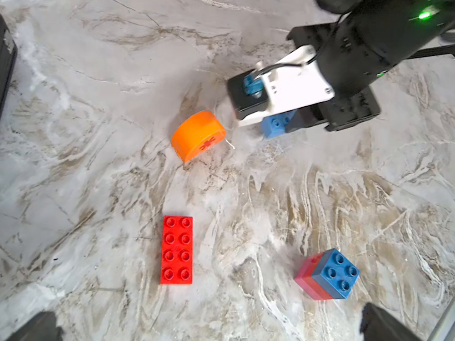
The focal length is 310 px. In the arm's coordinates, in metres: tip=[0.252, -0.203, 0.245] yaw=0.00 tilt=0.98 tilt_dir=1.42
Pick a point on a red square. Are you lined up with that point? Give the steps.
Red square: at (177, 239)
Going straight down, the gripper lands at: (160, 327)
Error right in the picture ≈ 0.012 m
Error up in the picture ≈ 0.075 m
Picture right, in the arm's axes = (cos(yaw), sin(yaw)) = (cos(0.00), sin(0.00)) = (1.000, 0.000)
Picture up, in the arm's axes = (-sin(yaw), cos(yaw)) = (0.000, 1.000)
Move = error right · picture right + error up · picture up = 0.012 · (1.000, 0.000) + 0.075 · (0.000, 1.000) = (0.012, 0.075) m
Goal = tip + move = (0.252, -0.203) + (0.012, 0.075) = (0.264, -0.128) m
Distance to move = √(0.012² + 0.075²) = 0.076 m
Lined up (within 0.02 m)? 0.076 ≥ 0.02, so no
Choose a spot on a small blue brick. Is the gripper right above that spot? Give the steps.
Small blue brick: at (335, 274)
Going straight down, the gripper lands at: (160, 327)
Error right in the picture ≈ 0.159 m
Error up in the picture ≈ 0.041 m
Picture right, in the arm's axes = (cos(yaw), sin(yaw)) = (cos(0.00), sin(0.00)) = (1.000, 0.000)
Picture up, in the arm's axes = (-sin(yaw), cos(yaw)) = (0.000, 1.000)
Move = error right · picture right + error up · picture up = 0.159 · (1.000, 0.000) + 0.041 · (0.000, 1.000) = (0.159, 0.041) m
Goal = tip + move = (0.252, -0.203) + (0.159, 0.041) = (0.411, -0.162) m
Distance to move = √(0.159² + 0.041²) = 0.164 m
Lined up (within 0.02 m)? 0.164 ≥ 0.02, so no
